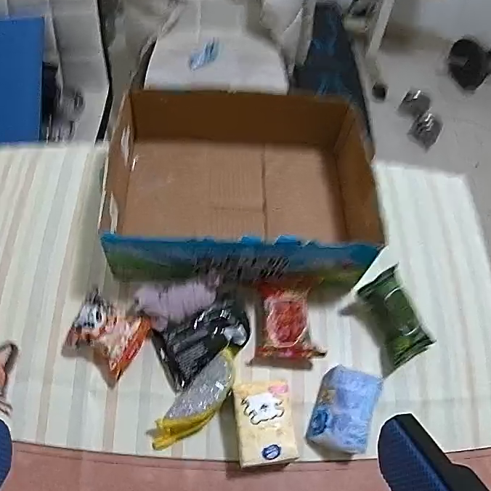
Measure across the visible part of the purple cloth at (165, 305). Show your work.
Actual size ≈ 9.1 cm
Edge pixels: (137, 308), (214, 301)
Apparent size = √((214 − 137)² + (308 − 301)²) = 77 px
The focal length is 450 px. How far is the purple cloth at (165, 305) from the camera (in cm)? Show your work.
Depth = focal length × actual size ÷ apparent size = 450 × 9.1 ÷ 77 = 53.2 cm
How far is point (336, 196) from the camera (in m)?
0.628
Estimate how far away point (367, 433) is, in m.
0.468
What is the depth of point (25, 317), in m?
0.554
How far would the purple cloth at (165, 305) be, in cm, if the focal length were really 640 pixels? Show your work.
Depth = focal length × actual size ÷ apparent size = 640 × 9.1 ÷ 77 = 75.6 cm
